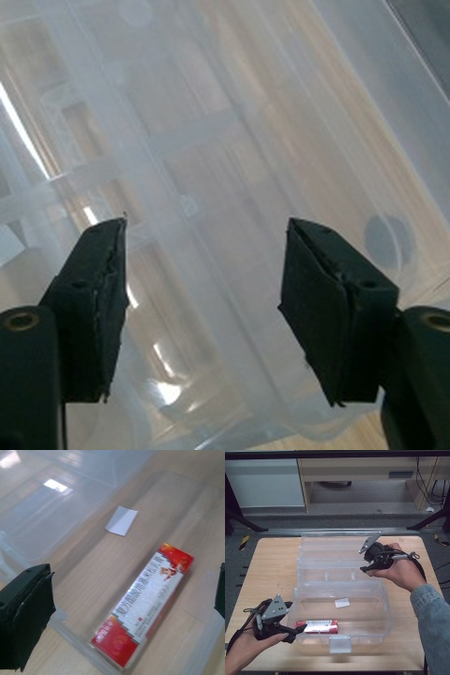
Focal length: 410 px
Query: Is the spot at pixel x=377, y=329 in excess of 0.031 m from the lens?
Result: yes
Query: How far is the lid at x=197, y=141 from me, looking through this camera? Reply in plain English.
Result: The camera is separated from the lid at x=197, y=141 by 0.310 m.
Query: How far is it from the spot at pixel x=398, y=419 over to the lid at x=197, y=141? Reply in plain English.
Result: The spot at pixel x=398, y=419 and the lid at x=197, y=141 are 0.261 m apart.
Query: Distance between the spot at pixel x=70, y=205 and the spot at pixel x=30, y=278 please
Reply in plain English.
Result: The distance separating the spot at pixel x=70, y=205 and the spot at pixel x=30, y=278 is roughly 0.054 m.
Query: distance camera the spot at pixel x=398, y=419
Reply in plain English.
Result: The estimated depth of the spot at pixel x=398, y=419 from the camera is 0.072 m.
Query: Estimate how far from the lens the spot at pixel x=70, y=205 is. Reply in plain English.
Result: From the lens, the spot at pixel x=70, y=205 is about 0.258 m away.
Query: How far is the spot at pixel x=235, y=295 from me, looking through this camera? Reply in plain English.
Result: From the viewpoint of this photo, the spot at pixel x=235, y=295 is 0.292 m away.
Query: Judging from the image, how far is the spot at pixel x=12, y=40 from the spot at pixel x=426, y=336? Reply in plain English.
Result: The real-world distance between the spot at pixel x=12, y=40 and the spot at pixel x=426, y=336 is approximately 0.313 m.
